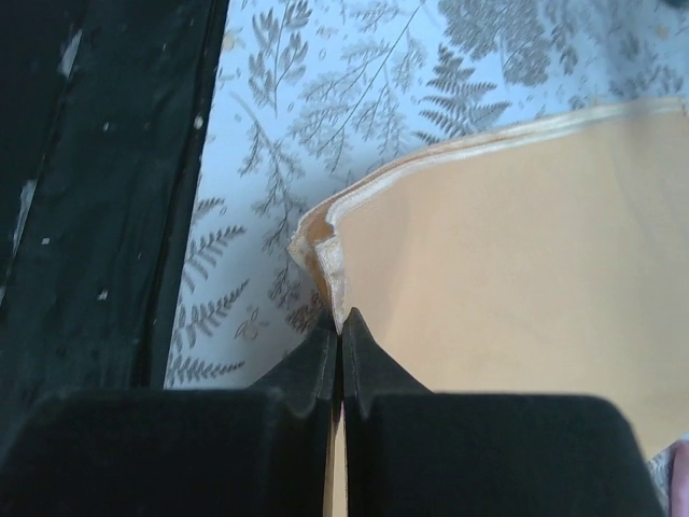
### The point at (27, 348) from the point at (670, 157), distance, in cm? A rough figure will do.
48cm

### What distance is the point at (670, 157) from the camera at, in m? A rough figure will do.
0.37m

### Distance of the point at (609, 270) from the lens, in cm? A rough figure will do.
32cm

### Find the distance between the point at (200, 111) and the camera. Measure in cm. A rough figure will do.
24cm

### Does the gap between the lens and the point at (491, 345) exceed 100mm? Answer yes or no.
Yes

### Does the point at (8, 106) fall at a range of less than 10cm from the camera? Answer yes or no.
No

